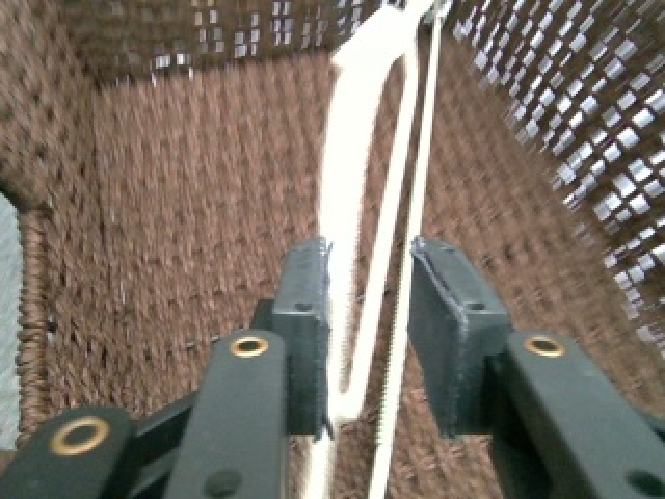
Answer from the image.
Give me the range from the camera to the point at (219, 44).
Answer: Approximately 0.282m
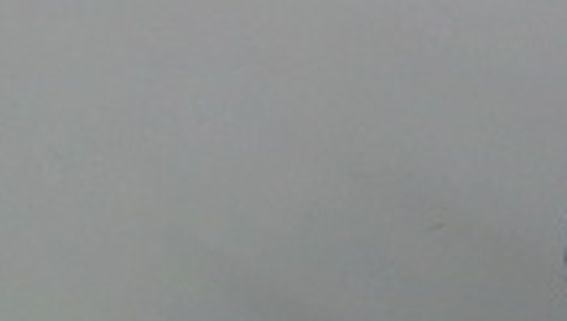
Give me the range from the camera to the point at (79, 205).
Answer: Approximately 0.252m
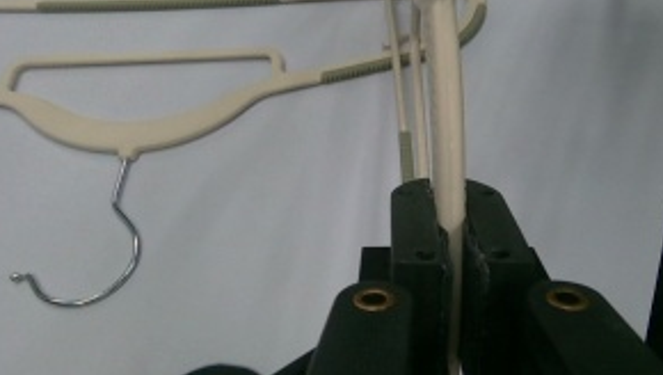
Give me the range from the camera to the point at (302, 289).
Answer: Approximately 0.224m
